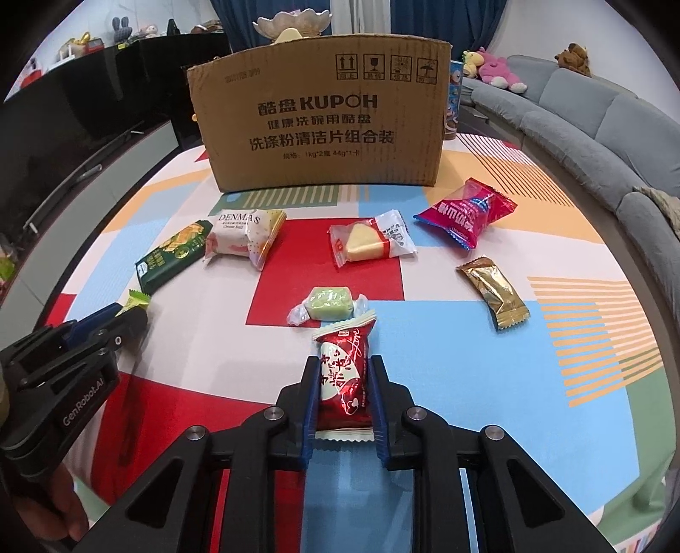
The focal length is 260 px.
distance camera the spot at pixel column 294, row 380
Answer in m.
0.129 metres
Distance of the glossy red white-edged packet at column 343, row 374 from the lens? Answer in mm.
105 millimetres
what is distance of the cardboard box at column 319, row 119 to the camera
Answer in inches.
7.5 inches
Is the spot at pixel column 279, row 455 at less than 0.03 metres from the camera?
No
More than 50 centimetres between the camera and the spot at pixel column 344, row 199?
No
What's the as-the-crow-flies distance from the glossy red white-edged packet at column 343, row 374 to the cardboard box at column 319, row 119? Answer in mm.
203 millimetres
